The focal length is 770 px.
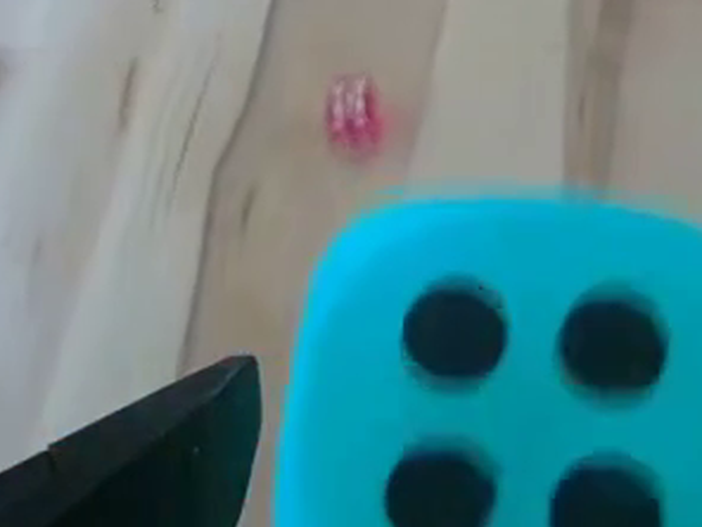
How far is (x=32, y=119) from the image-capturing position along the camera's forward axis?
25.2cm

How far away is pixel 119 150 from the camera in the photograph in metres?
0.24

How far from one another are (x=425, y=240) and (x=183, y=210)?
0.12 meters

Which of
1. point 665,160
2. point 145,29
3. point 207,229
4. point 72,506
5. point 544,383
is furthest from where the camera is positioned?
point 145,29

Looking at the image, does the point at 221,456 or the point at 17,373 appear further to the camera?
the point at 17,373

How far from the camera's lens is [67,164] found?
0.802ft

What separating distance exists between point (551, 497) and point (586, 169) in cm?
11.5

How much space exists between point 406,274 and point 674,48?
0.13 metres

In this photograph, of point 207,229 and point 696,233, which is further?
point 207,229

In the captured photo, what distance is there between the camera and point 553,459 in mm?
115

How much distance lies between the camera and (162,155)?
0.780 feet

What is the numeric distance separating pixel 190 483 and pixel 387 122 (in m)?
0.15

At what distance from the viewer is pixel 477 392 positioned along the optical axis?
120mm

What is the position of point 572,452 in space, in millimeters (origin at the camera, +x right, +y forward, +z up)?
(34, 114, -29)

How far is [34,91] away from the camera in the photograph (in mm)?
254

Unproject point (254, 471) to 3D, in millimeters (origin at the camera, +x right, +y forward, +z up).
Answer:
(-24, 206, -54)

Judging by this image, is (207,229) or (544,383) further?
(207,229)

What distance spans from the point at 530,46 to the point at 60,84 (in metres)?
0.15

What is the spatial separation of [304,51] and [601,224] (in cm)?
13.8

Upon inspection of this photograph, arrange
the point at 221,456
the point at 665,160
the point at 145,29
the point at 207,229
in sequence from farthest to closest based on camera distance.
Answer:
the point at 145,29 > the point at 207,229 > the point at 665,160 > the point at 221,456

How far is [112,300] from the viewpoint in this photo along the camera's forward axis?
0.753 feet

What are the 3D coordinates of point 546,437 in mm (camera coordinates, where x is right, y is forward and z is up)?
(30, 116, -27)

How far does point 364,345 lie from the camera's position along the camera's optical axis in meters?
0.13
